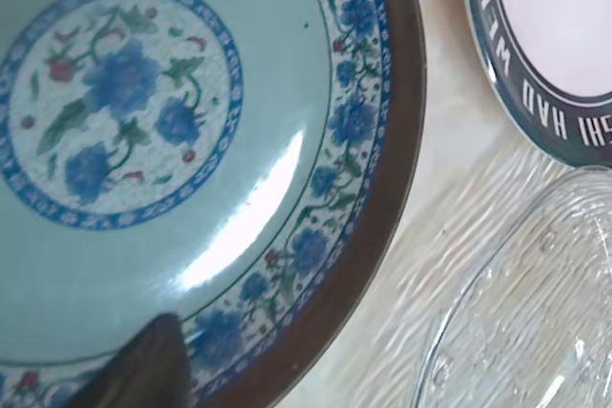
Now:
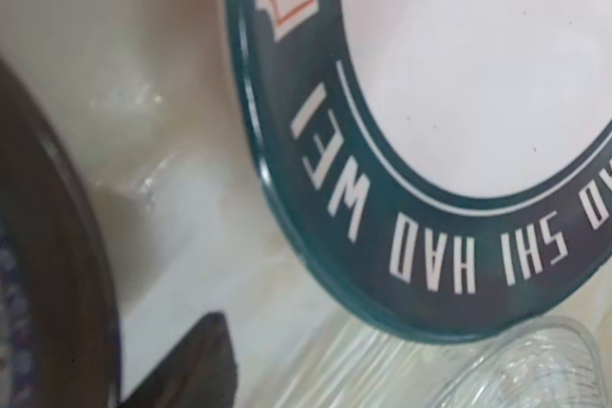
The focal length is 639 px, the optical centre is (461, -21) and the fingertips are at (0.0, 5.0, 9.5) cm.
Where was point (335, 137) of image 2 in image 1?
[495, 22]
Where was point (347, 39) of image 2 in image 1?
out of view
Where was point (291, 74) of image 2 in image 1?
out of view
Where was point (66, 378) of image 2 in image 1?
[401, 98]
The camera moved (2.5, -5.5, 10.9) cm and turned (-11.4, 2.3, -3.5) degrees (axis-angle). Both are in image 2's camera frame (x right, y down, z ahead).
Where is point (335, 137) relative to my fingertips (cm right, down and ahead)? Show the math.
Match in image 1: (495, 22)
Lens distortion: small
Without the rotation = (495, 22) rotated by (11.4, -2.3, 3.5) degrees = (471, -104)
Parallax in y = -104 - 137 = -241 px
Pixels from centre = -104 - (-21) = -83 px
Depth = (focal length · move down - pixels from centre · move ahead) / parallax = (639 · (-5.5) - (-83) · 10.9) / (-241) = (-3514.5 - (-904.7)) / (-241) = -2609.8 / (-241) = 10.8 cm
Right of the camera ≈ -2.1 cm
Down from the camera ≈ 2.5 cm
From the fingertips = (right, down, depth) - fingertips = (-2.1, 2.5, 10.8) - (0.0, 5.0, 9.5) = (-2.1, -2.5, 1.3) cm
If I closed now, would that point be between the fingertips? no
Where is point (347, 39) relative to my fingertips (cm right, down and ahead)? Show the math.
Match in image 1: out of view, so can't triangulate
Depth ≈ 11.5 cm
Right of the camera = (x - centre x) · depth / focal length = (347 - 461) · 11.5 / 639 = -2.1 cm
Down from the camera = (y - centre y) · depth / focal length = (39 - (-21)) · 11.5 / 639 = 1.1 cm
From the fingertips = (right, down, depth) - fingertips = (-2.1, 1.1, 11.5) - (0.0, 5.0, 9.5) = (-2.1, -3.9, 2.0) cm
If I closed now, would that point be between the fingertips? no
